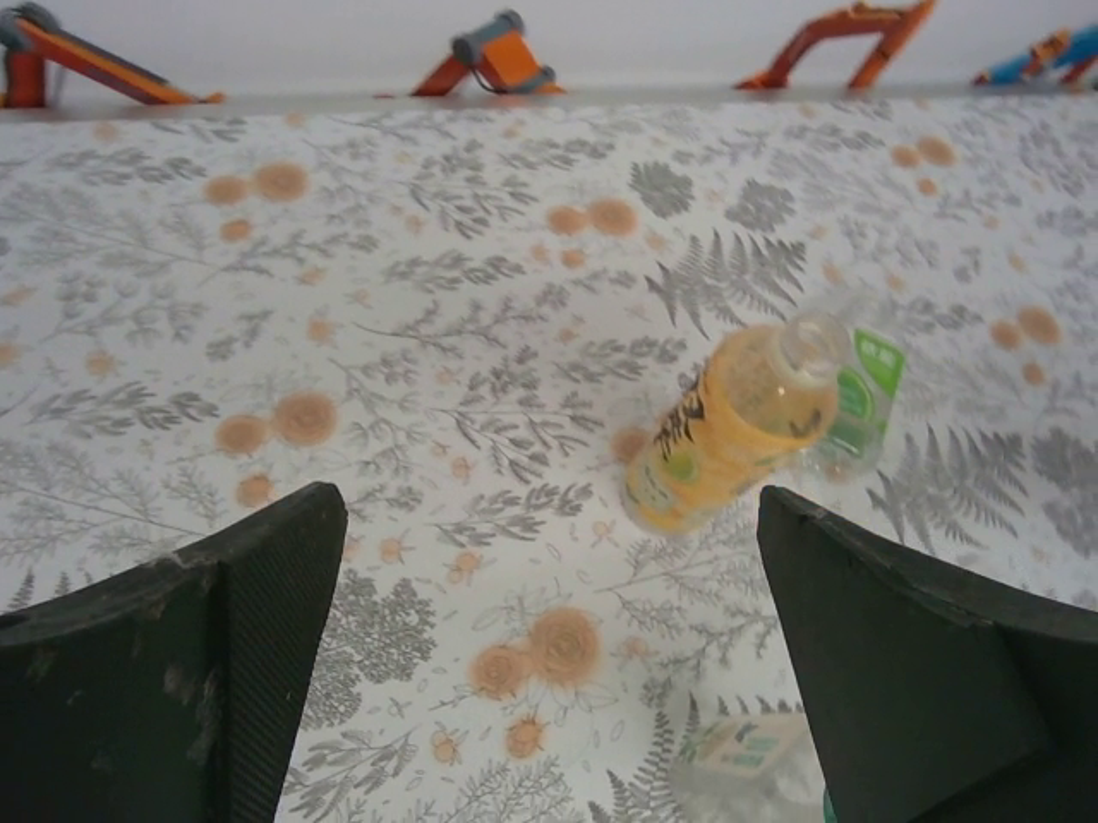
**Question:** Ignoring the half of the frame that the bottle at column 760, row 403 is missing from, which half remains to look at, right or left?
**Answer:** right

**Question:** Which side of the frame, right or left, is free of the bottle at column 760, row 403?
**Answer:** left

